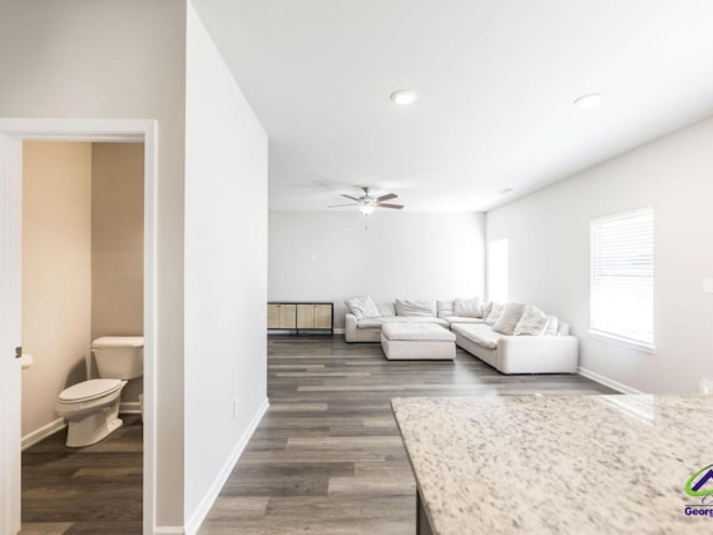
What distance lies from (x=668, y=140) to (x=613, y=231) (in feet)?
3.54

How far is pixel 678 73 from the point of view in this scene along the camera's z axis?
2.16 meters

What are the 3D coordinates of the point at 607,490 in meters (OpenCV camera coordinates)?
(0.50, 0.45, 0.67)

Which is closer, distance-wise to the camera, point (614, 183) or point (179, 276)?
point (179, 276)

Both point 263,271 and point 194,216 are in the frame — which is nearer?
point 194,216

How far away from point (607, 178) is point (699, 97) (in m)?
1.54

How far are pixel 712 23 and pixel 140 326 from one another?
4.39 meters

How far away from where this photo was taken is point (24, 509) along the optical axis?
6.16 feet

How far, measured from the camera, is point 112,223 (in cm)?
302

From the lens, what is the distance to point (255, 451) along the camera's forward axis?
2.48 meters

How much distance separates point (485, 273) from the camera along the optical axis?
747 cm

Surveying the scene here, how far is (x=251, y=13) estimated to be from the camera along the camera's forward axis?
1.72 metres

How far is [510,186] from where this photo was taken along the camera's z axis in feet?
16.8

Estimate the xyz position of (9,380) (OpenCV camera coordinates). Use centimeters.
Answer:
(-171, 56, 168)

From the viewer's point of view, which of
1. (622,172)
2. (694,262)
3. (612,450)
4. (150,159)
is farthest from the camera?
(622,172)

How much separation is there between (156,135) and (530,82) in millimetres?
2331

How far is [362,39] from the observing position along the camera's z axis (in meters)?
1.89

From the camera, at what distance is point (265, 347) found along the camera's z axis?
10.8 feet

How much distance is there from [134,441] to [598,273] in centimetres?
510

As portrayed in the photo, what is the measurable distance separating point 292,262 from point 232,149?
16.7 feet

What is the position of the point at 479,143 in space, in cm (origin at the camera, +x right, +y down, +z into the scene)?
(125, -126, 343)

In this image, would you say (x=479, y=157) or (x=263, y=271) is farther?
(x=479, y=157)

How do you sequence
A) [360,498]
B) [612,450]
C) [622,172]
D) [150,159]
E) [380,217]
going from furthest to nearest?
[380,217] > [622,172] > [360,498] > [150,159] > [612,450]
